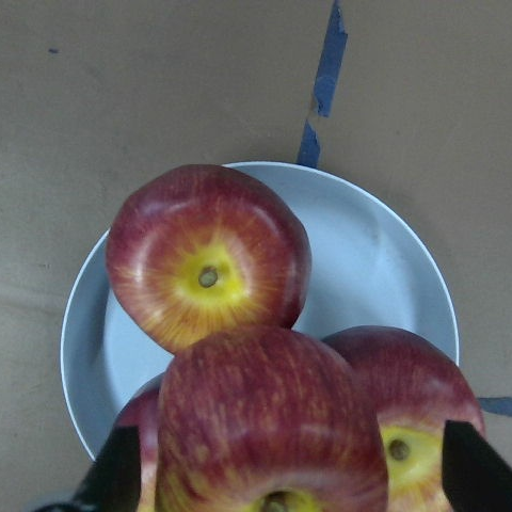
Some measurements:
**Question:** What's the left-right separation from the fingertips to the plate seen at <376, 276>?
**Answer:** 4.7 cm right.

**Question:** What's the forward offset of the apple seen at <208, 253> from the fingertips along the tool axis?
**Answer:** Roughly 1.4 cm.

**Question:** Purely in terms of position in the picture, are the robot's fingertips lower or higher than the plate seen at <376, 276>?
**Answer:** In the picture, the robot's fingertips appear lower than the plate seen at <376, 276>.

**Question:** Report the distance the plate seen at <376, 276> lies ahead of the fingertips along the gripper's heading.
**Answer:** Approximately 8.2 cm.

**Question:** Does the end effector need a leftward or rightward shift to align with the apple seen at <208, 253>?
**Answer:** Left, judging by the image.

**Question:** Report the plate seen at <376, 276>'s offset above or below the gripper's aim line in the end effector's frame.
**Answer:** Move the gripper 4.0 cm up.

